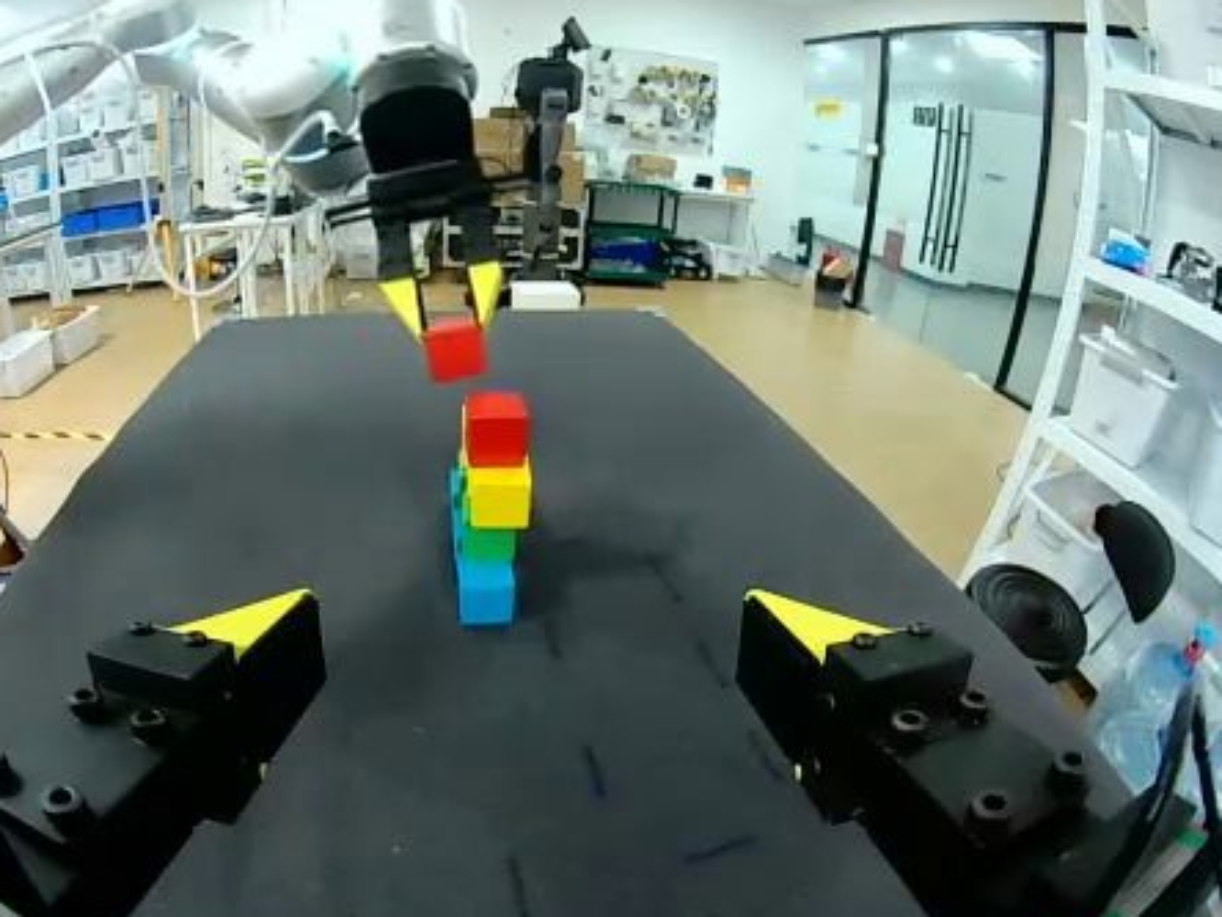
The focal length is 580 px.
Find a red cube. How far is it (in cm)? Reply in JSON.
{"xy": [494, 414], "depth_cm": 29.7}
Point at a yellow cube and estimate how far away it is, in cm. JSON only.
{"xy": [499, 491], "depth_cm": 29.4}
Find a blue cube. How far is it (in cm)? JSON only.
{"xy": [488, 582], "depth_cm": 30.7}
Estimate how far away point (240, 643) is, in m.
0.074
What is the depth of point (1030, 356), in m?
2.598
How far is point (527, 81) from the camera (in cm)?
239.9
